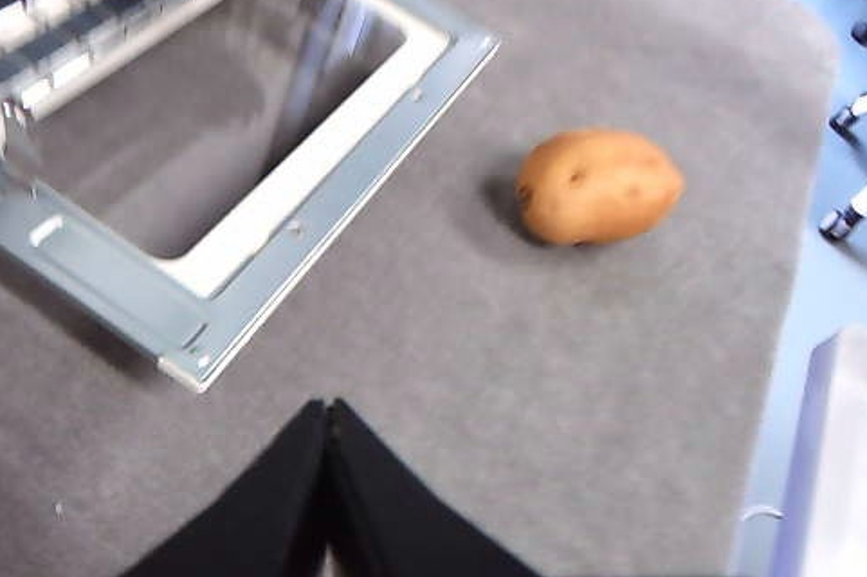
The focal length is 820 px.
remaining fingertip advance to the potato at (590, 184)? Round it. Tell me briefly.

Estimated 30 cm.

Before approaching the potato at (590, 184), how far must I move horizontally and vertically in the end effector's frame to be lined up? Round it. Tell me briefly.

Move 13 cm to the right and 4 cm down.

